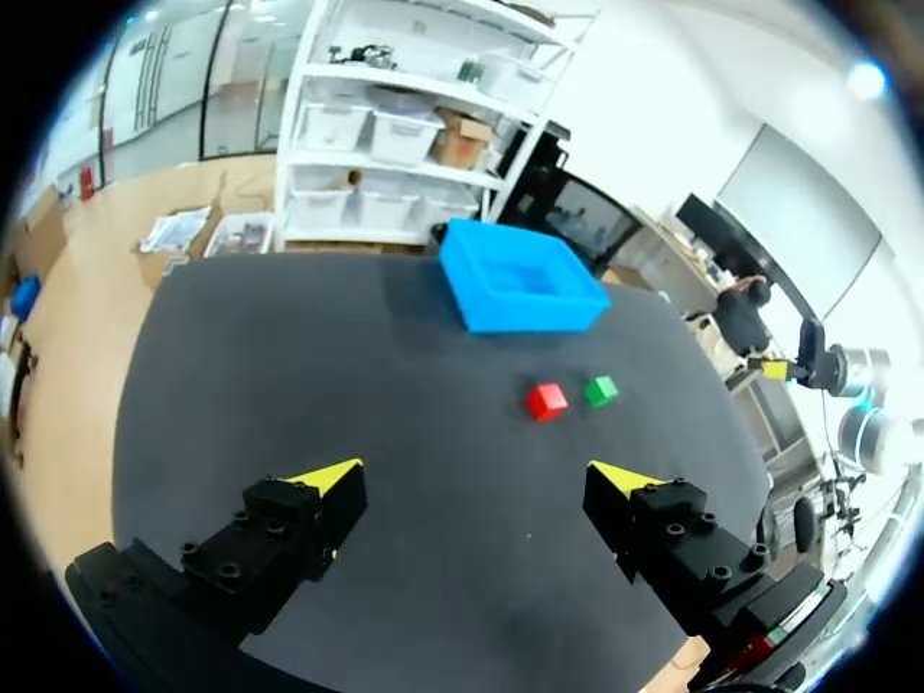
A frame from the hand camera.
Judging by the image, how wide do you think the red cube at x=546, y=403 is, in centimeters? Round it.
About 4 cm across.
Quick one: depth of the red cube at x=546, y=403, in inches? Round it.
Its depth is about 13 in.
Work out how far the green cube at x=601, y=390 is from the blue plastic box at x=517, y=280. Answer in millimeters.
About 231 mm.
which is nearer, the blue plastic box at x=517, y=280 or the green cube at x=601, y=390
The green cube is nearer.
